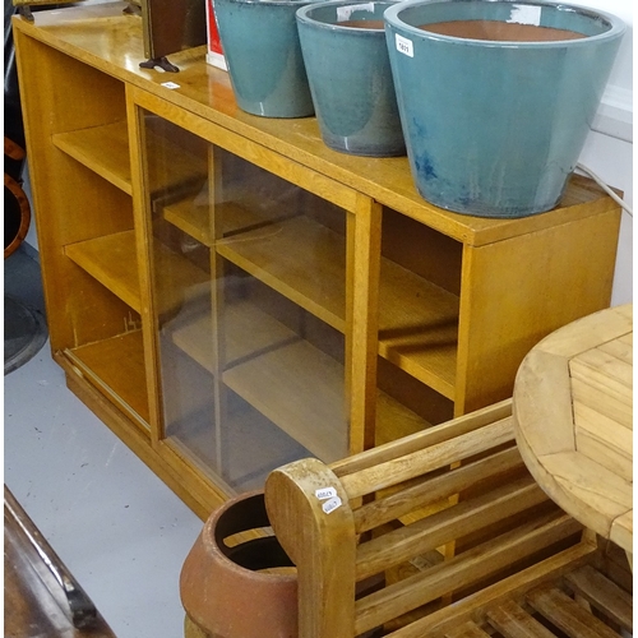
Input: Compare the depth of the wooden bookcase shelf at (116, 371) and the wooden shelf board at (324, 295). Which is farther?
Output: the wooden bookcase shelf
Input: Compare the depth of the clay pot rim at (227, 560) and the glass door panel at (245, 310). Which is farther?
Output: the glass door panel
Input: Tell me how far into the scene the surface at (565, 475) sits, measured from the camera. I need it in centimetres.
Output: ~198.3 centimetres
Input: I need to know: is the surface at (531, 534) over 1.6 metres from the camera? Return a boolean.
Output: true
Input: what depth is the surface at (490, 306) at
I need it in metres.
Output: ~2.535 metres
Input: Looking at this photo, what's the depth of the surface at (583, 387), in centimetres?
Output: ~216.1 centimetres
